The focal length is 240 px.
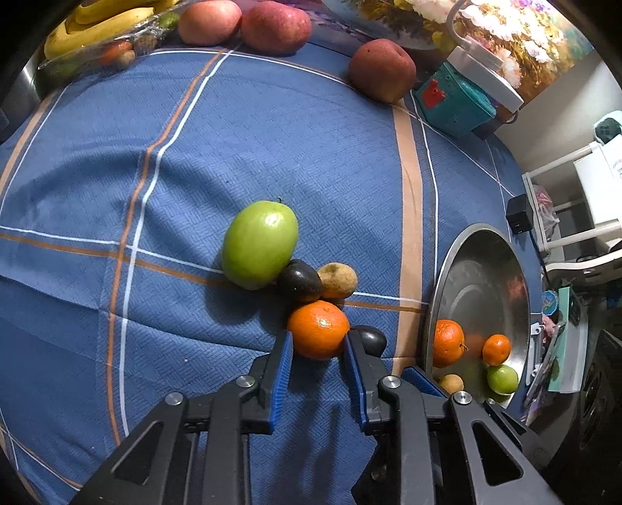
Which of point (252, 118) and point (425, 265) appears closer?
point (252, 118)

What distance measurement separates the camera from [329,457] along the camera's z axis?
143 mm

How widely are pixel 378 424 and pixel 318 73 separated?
0.969 ft

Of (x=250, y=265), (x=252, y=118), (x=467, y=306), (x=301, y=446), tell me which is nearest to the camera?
(x=250, y=265)

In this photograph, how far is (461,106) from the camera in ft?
0.65

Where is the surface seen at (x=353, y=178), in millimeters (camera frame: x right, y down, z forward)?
(30, -75, 177)

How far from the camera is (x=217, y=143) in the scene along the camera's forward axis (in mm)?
145

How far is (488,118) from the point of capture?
20.4 centimetres

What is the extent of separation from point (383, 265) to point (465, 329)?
0.13m

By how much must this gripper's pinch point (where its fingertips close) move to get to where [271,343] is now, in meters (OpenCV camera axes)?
(-0.027, 0.009, 0.013)

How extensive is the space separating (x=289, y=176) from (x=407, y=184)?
0.11 metres

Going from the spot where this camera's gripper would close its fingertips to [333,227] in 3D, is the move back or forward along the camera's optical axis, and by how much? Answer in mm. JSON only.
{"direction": "forward", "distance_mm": 36}

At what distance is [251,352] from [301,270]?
0.06 metres

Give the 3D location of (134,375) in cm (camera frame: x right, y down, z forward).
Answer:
(-11.3, 6.4, 10.8)

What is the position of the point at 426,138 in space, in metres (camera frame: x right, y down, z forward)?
(0.133, -0.162, 0.230)

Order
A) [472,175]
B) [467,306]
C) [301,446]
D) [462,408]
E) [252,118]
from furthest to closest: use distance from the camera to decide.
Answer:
1. [472,175]
2. [467,306]
3. [252,118]
4. [301,446]
5. [462,408]

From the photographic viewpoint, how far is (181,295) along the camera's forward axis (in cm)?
12.8

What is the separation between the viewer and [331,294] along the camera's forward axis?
0.480ft

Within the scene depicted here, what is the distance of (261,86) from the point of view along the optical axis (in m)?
0.16

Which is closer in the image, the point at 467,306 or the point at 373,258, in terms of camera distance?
the point at 373,258

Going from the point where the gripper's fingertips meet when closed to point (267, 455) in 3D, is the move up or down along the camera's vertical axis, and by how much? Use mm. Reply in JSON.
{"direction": "down", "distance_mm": 92}

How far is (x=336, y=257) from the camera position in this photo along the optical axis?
0.544 feet

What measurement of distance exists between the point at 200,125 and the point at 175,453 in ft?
0.66

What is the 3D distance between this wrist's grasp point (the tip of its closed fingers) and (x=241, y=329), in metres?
0.04

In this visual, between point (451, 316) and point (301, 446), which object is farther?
point (451, 316)

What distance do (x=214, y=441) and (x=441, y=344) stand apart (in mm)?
165

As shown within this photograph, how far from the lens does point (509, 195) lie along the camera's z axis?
1.033 ft
